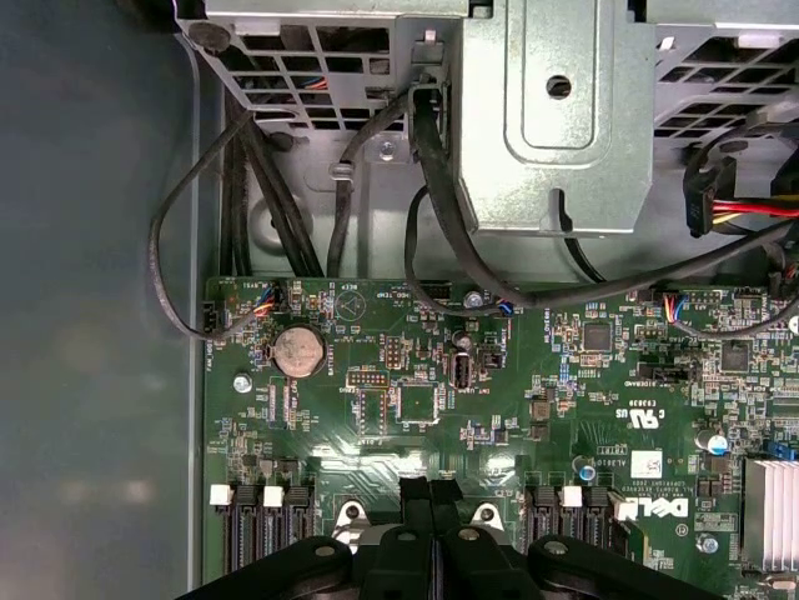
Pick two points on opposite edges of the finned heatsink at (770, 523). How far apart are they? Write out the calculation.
True size ≈ 4.6 cm
Edge pixels: (770, 460), (770, 571)
Size in pixels = 571 - 460 = 111 px
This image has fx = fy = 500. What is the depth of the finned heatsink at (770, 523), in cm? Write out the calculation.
Depth = focal length × true size / size in pixels = 500 × 4.6 / 111 = 20.7 cm
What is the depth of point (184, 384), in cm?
19.4
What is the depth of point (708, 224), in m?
0.172
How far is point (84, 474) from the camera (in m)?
0.132
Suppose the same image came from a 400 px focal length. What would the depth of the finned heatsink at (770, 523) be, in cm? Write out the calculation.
Depth = focal length × true size / size in pixels = 400 × 4.6 / 111 = 16.6 cm
